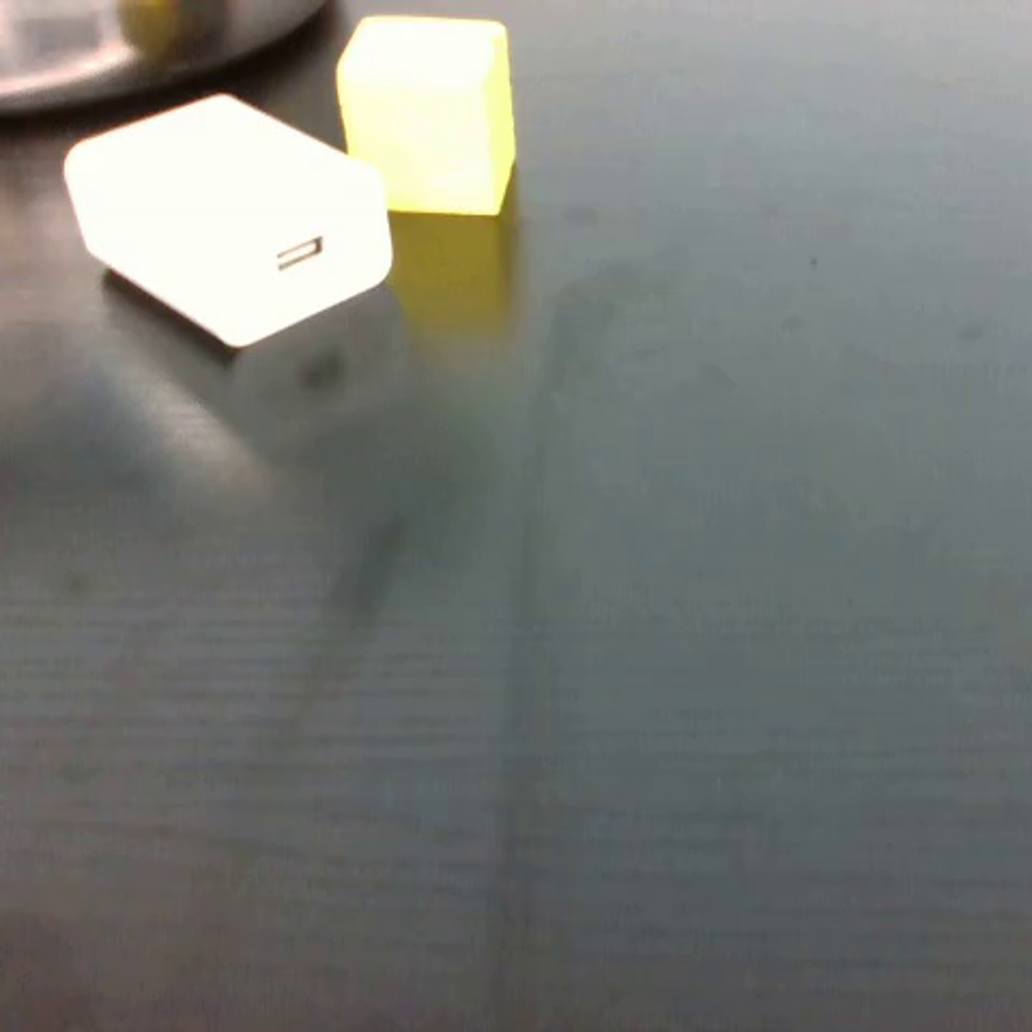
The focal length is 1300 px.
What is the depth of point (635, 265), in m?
0.388
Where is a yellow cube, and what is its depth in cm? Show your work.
Position in the image: (422, 80)
Edges: (342, 116), (512, 116)
Span in the image = 512 - 342 = 170 px
Physical span ≈ 5.1 cm
Depth = focal length * physical span / span in the image = 1300 * 5.1 / 170 = 39.0 cm
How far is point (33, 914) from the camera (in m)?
0.233
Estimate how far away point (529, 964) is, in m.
0.228
